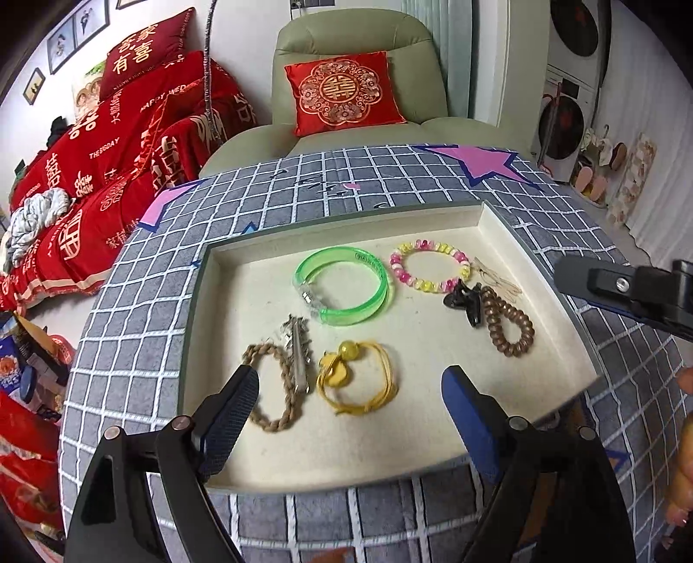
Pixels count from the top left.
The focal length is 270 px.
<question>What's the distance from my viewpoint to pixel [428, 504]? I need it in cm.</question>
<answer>12.1cm.</answer>
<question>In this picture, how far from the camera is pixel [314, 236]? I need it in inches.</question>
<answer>9.8in.</answer>
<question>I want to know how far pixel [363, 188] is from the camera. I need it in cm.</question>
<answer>33.5cm.</answer>
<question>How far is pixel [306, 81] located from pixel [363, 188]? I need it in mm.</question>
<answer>828mm.</answer>
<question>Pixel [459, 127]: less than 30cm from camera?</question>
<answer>No.</answer>
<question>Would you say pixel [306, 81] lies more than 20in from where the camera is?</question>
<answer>Yes.</answer>
